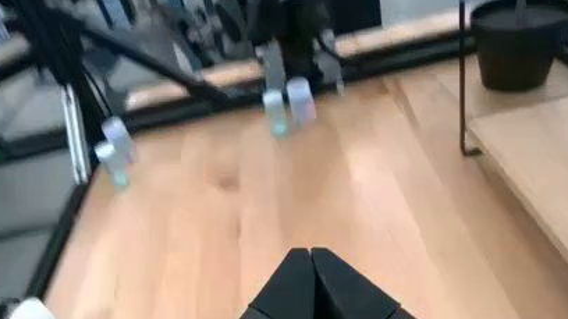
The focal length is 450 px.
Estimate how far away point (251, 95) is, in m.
0.756
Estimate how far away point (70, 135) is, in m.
0.730
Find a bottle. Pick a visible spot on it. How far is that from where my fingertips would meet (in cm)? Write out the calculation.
Where the fingertips would meet: pixel (312, 265), depth ≈ 10.9 cm
Bottle: pixel (274, 105), depth ≈ 64.0 cm
Forward = object depth − fingertip depth = 64.0 − 10.9 = 53.1 cm
Right of the fingertips ≈ -0.2 cm
Down from the fingertips ≈ -13.7 cm
Total distance = √(forward² + right² + down²) = √(53.1² + (-0.2)² + (-13.7)²) = 54.8 cm
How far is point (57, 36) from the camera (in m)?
0.707
